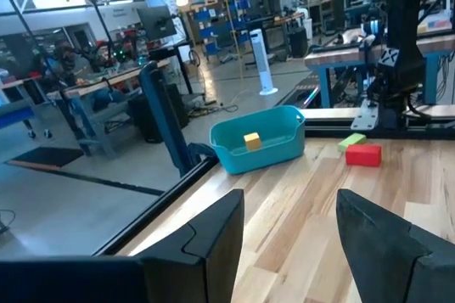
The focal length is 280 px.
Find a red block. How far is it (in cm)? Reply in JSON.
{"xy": [363, 154], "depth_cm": 50.7}
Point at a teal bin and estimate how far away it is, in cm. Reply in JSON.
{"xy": [277, 122], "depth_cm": 67.7}
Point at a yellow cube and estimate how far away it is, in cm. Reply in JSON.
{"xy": [252, 139], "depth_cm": 58.4}
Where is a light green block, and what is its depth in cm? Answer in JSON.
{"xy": [357, 138], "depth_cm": 58.2}
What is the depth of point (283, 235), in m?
0.406
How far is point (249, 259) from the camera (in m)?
0.380
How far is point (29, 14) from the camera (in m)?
3.461
